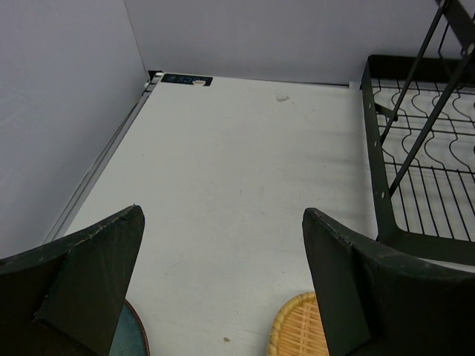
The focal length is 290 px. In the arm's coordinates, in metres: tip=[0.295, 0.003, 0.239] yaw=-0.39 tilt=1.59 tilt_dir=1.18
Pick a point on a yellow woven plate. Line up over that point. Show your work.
Yellow woven plate: at (297, 335)
Where the gripper would land: (229, 329)
Gap right in the picture ≈ 0.072 m
Gap up in the picture ≈ -0.012 m
Picture right, in the arm's axes = (cos(yaw), sin(yaw)) = (cos(-0.39), sin(-0.39)) = (0.925, -0.380)
Picture up, in the arm's axes = (-sin(yaw), cos(yaw)) = (0.380, 0.925)
Move = gap right · picture right + gap up · picture up = 0.072 · (0.925, -0.380) + (-0.012) · (0.380, 0.925) = (0.062, -0.038) m
Target = tip + move = (0.295, 0.003) + (0.062, -0.038) = (0.357, -0.035) m
Distance to move = √(0.062² + (-0.038)²) = 0.073 m
Lined up to begin with (within 0.02 m)? 0.073 ≥ 0.02, so no
